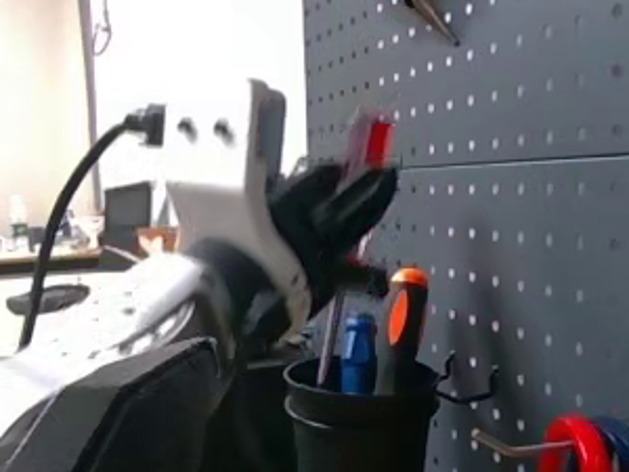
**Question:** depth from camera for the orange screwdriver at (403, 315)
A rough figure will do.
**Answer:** 44 centimeters

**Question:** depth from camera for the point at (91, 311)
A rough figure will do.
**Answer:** 32 centimeters

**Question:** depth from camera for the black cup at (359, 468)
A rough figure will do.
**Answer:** 40 centimeters

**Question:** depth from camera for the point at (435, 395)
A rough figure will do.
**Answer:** 41 centimeters

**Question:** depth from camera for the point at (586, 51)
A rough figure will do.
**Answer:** 34 centimeters

